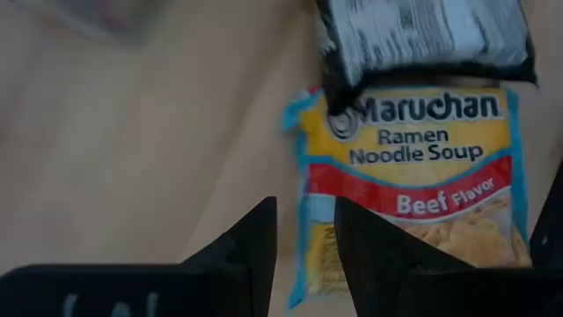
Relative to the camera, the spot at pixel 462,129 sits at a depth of 0.158 metres.
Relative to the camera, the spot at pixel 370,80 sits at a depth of 0.145 metres.
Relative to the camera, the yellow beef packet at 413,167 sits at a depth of 0.153 metres.
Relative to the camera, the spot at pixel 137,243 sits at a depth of 0.177 metres.
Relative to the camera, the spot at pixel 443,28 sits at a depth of 0.140 metres.
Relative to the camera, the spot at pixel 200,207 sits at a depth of 0.181 metres.
